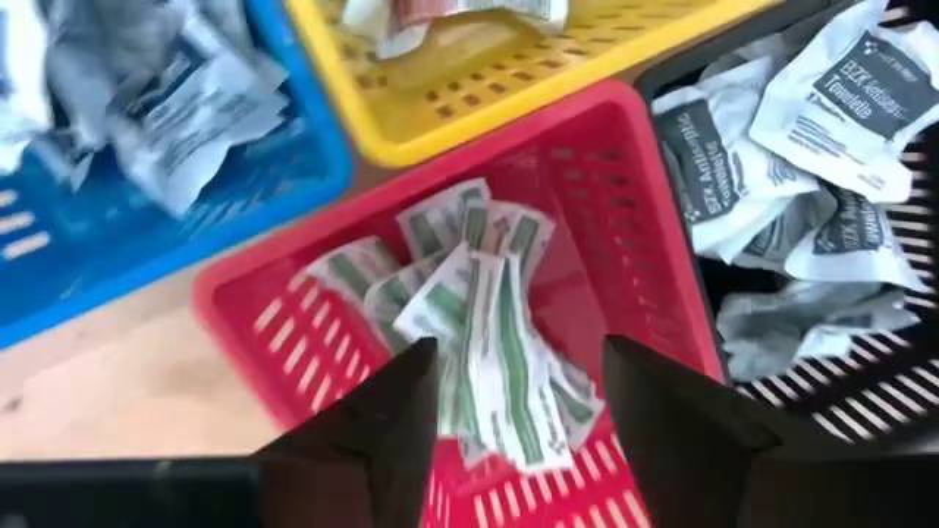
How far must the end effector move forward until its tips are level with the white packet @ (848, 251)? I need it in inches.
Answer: 1.7 in
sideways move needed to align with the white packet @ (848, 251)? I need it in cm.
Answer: right: 10.7 cm
